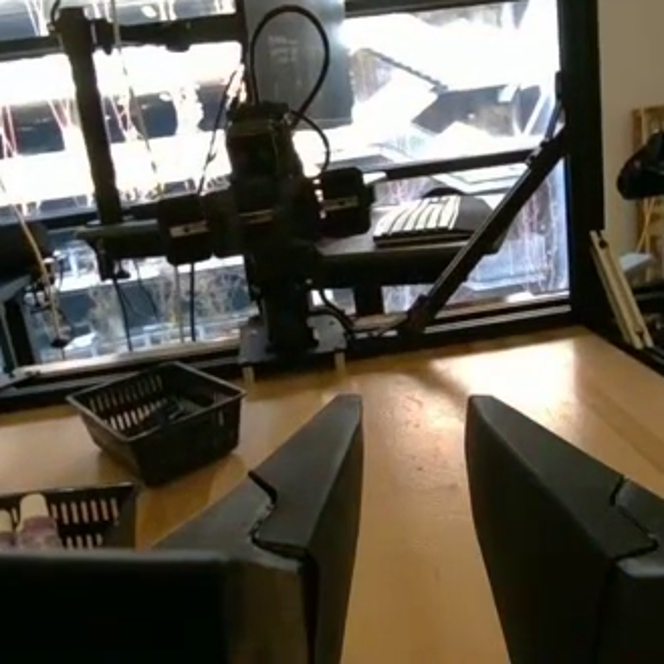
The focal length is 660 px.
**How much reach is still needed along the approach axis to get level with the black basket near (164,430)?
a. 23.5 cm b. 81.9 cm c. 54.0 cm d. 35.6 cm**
d

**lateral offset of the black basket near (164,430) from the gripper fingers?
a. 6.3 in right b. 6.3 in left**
b

